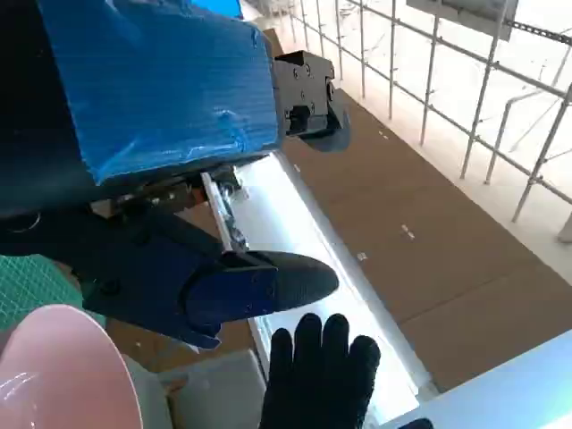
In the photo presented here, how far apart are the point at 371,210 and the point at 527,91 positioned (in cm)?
137.9

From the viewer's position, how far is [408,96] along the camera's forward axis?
3.329 meters

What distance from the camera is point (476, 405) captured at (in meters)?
0.861

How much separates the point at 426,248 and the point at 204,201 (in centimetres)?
159.7

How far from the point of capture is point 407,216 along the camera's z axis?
227.0 cm

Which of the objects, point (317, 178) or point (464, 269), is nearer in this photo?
point (464, 269)

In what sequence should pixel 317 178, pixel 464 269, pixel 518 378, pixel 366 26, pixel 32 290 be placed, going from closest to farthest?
1. pixel 32 290
2. pixel 518 378
3. pixel 464 269
4. pixel 317 178
5. pixel 366 26

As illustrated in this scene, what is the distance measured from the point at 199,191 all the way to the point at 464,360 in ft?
6.843

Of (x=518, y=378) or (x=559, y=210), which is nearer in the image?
(x=518, y=378)

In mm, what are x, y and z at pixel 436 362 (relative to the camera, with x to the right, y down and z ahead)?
(723, 694, 1658)

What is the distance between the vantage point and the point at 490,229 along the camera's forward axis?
2.081 meters

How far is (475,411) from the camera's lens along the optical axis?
0.854 m

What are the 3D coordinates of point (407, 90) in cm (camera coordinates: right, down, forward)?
(115.5, -119.1, 329.6)

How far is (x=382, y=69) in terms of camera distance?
3.614 metres

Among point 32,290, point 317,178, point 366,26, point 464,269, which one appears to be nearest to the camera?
point 32,290

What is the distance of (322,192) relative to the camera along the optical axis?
99.77 inches

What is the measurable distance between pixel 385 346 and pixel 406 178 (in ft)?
3.928

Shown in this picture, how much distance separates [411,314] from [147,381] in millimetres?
1299

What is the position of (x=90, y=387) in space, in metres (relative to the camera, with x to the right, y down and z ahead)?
(-0.160, 0.141, 0.286)

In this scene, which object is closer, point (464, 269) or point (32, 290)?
point (32, 290)

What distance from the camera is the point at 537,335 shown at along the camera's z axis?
165.3 centimetres

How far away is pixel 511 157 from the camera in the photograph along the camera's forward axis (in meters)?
2.600

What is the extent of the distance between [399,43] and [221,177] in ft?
6.925
